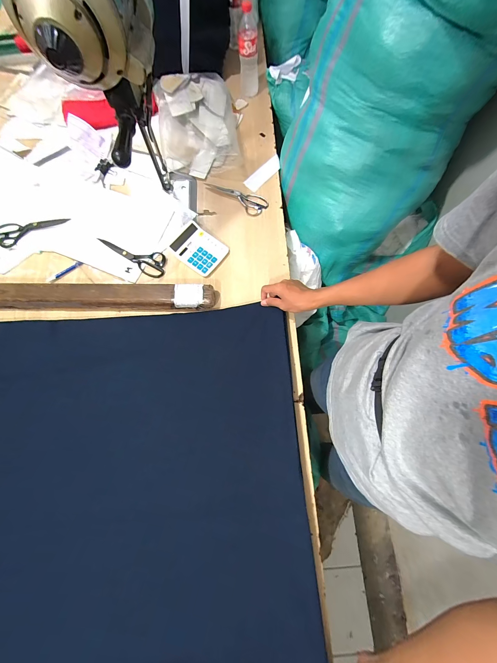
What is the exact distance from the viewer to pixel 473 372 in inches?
9.05

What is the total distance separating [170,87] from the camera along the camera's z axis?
0.807 m

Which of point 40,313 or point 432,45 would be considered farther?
point 40,313

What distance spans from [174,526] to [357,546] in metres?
1.049

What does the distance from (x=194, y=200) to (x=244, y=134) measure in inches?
14.60

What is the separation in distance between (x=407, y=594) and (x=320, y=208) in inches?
63.28

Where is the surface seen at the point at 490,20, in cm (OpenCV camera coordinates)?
(41.9, -53.9, 42.1)

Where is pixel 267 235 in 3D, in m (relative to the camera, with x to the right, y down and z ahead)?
(0.056, -0.288, 0.733)

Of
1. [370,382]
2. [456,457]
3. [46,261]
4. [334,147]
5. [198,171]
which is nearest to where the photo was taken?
[456,457]

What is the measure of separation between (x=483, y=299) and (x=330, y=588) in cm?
141.5

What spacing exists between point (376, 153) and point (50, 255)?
936 mm

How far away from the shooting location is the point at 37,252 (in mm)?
715

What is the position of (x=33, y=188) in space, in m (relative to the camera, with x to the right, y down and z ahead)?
(-0.696, -0.462, 0.786)

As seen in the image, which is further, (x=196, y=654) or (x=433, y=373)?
(x=196, y=654)

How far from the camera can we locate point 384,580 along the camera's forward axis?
1.063 metres

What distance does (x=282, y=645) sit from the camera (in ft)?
1.452

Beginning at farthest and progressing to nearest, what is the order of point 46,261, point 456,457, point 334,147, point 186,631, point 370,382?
point 46,261 → point 334,147 → point 186,631 → point 370,382 → point 456,457

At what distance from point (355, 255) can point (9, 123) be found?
4.362 feet

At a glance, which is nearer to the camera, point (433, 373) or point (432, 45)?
point (433, 373)

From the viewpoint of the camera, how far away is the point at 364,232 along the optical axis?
29.11 inches

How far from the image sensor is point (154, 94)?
2.783ft

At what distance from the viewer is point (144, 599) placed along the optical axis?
1.544ft

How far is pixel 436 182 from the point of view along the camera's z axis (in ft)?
2.241
